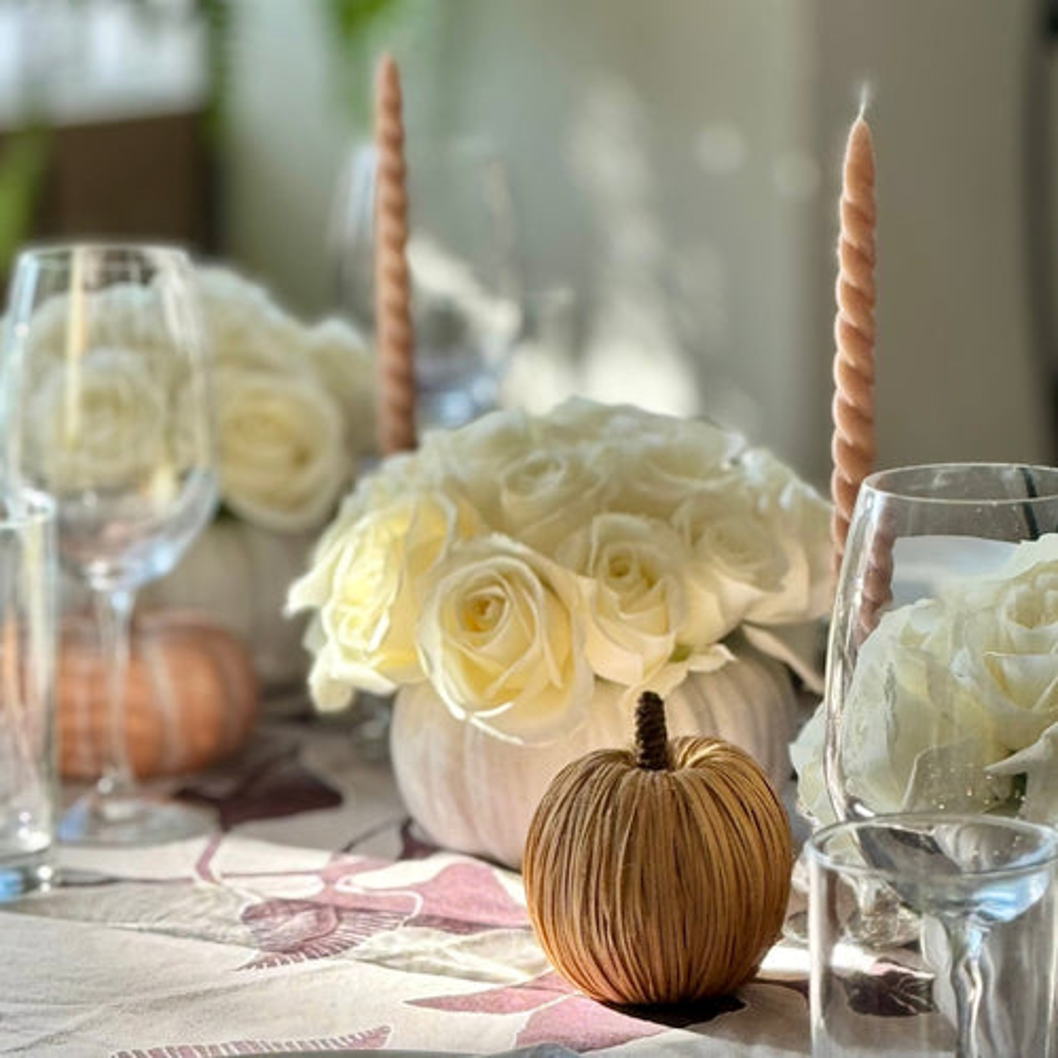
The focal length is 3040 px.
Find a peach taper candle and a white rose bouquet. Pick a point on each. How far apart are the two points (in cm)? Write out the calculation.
Peach taper candle: at (855, 337), depth: about 112.7 cm
White rose bouquet: at (559, 566), depth: about 115.5 cm
Difference in the image plane: about 13.9 cm
Depth difference = 115.5 - 112.7 = 2.8 cm
Total distance = sqrt(difference in the image plane^2 + depth difference^2) = sqrt(13.9^2 + 2.8^2) = 14.2 cm
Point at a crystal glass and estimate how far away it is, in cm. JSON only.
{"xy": [441, 269], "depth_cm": 167.2}
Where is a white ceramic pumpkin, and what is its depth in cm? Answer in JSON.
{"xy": [517, 777], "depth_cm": 117.8}
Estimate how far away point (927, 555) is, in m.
1.01
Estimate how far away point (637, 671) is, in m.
1.15
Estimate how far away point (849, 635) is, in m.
1.01
